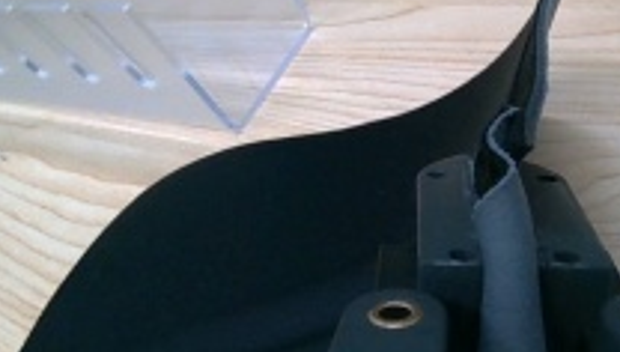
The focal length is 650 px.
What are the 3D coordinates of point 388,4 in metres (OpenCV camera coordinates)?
(0.035, -0.075, 0.284)

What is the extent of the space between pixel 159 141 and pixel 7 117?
126 millimetres

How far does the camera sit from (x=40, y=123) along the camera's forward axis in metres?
0.36

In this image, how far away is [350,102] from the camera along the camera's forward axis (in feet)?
0.84

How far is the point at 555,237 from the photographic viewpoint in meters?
0.09

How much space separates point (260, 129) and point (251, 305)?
9.1 cm

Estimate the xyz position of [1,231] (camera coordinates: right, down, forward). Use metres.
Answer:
(-0.133, 0.025, 0.315)

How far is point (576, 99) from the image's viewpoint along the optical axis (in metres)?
0.20

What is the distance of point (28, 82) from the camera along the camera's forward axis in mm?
345

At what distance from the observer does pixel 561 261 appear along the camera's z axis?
0.08 meters

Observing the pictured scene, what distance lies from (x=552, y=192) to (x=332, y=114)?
0.15 m

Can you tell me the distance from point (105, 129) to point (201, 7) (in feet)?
0.24

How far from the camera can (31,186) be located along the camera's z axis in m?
0.33

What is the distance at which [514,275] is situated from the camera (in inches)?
3.10

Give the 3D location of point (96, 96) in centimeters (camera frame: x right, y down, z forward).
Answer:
(-9.4, -3.6, 31.8)

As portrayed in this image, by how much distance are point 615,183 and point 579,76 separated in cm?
4.7

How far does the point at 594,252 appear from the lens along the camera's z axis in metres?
0.08

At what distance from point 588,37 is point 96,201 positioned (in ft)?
0.69
